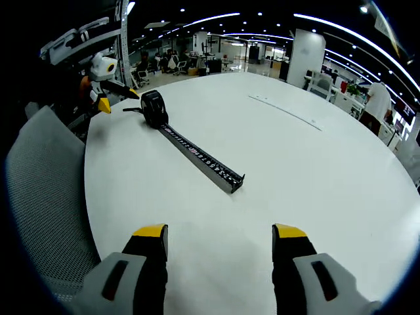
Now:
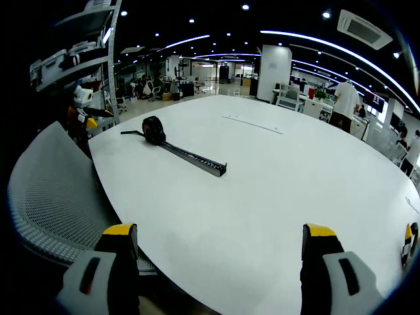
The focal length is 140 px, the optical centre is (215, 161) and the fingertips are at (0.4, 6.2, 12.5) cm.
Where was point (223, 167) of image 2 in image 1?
[239, 179]
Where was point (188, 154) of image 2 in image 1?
[190, 147]
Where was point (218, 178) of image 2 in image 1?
[229, 195]
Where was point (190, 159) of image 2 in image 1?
[193, 157]
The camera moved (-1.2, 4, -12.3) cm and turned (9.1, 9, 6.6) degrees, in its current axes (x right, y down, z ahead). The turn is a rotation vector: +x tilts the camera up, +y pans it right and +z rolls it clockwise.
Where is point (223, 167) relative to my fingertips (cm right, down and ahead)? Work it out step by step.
Same point in image 1: (239, 179)
Lens distortion: small
With the camera's turn undone = (239, 179) rotated by (-9.1, -9, -6.6) degrees = (220, 200)
Shift in y = 200 − 167 = 33 px
Pixels from centre = 200 − 161 = 39 px
Depth = (focal length × move down − pixels from centre × move ahead) / shift = (140 × 4 − 39 × (-12.3)) / 33 = (560 − (-479.7)) / 33 = 1039.7 / 33 = 31.5 cm
Right of the camera = (x − centre x) × depth / focal length = (223 − 215) × 31.5 / 140 = 1.8 cm
Down from the camera = (y − centre y) × depth / focal length = (167 − 161) × 31.5 / 140 = 1.4 cm
Offset = (right, down, depth) − fingertips = (1.8, 1.4, 31.5) − (0.4, 6.2, 12.5) = (1.4, -4.8, 19.0) cm
Between the fingers? no
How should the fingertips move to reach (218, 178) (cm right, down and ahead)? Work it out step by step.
Same point in image 1: (229, 195)
Lens distortion: small
With the camera's turn undone = (229, 195) rotated by (-9.1, -9, -6.6) degrees = (212, 219)
Shift in y = 219 − 178 = 41 px
Pixels from centre = 219 − 161 = 58 px
Depth = (focal length × move down − pixels from centre × move ahead) / shift = (140 × 4 − 58 × (-12.3)) / 41 = (560 − (-713.4)) / 41 = 1273.4 / 41 = 31.1 cm
Right of the camera = (x − centre x) × depth / focal length = (218 − 215) × 31.1 / 140 = 0.7 cm
Down from the camera = (y − centre y) × depth / focal length = (178 − 161) × 31.1 / 140 = 3.8 cm
Offset = (right, down, depth) − fingertips = (0.7, 3.8, 31.1) − (0.4, 6.2, 12.5) = (0.3, -2.4, 18.6) cm
Between the fingers? no
